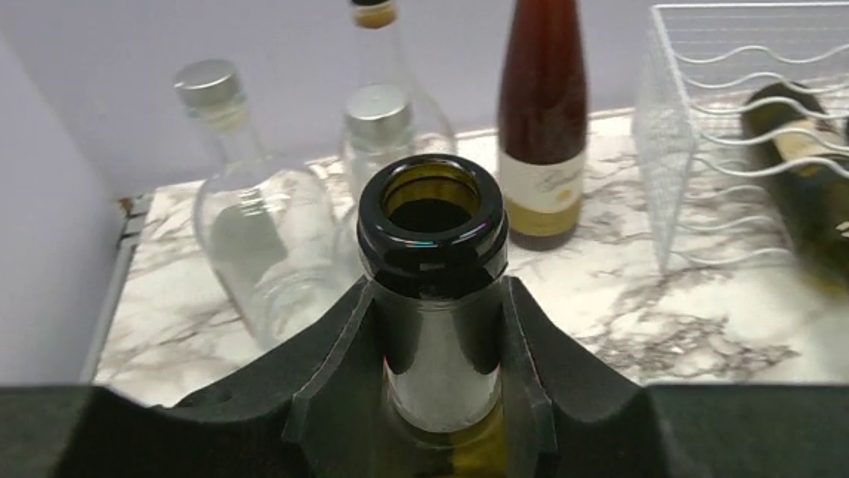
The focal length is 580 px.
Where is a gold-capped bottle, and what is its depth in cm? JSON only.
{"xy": [542, 111], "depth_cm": 42.9}
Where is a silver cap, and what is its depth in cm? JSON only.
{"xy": [377, 108], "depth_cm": 28.4}
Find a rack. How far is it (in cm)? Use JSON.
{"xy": [712, 54], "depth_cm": 58.3}
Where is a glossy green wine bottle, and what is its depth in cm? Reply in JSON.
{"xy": [837, 216], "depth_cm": 44.5}
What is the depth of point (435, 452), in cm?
15.1
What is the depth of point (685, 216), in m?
0.55
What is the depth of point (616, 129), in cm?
65.2
